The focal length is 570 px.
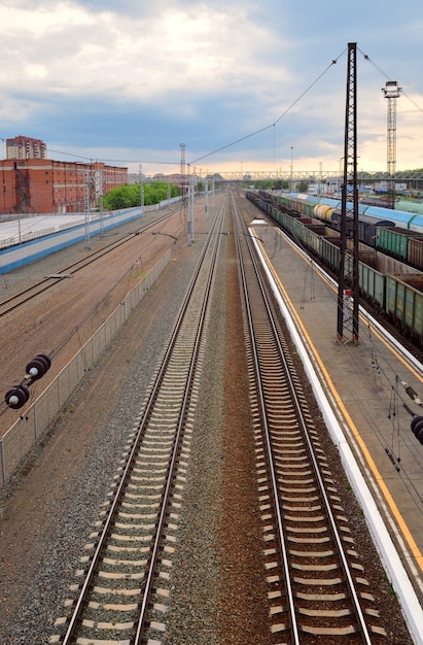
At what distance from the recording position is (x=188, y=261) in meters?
54.1

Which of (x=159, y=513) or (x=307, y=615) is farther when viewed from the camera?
(x=159, y=513)

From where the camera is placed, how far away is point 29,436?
667 inches

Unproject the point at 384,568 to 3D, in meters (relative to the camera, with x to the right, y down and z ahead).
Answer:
(3.29, 4.66, 10.88)

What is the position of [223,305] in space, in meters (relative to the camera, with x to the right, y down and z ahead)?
(0.75, -1.03, 34.75)

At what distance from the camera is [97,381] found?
70.8ft

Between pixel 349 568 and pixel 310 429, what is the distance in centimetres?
642

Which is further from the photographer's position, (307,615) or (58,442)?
(58,442)

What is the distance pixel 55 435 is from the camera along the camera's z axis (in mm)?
17172

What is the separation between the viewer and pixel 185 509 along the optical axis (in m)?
13.0

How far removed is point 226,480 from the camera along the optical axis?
46.7 ft

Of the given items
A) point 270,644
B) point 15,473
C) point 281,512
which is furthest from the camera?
point 15,473

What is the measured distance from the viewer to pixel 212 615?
9.77 meters

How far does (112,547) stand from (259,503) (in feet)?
11.6

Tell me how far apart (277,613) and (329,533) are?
8.76 ft

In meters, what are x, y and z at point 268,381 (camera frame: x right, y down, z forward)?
(2.08, 2.17, 21.03)

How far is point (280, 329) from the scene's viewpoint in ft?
93.5

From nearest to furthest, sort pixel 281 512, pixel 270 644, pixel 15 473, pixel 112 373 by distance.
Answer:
pixel 270 644
pixel 281 512
pixel 15 473
pixel 112 373

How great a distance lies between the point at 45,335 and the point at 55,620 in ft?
65.4

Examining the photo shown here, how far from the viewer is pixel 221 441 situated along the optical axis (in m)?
16.4

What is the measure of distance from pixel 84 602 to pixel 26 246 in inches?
1878

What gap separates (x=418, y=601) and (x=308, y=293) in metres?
27.5
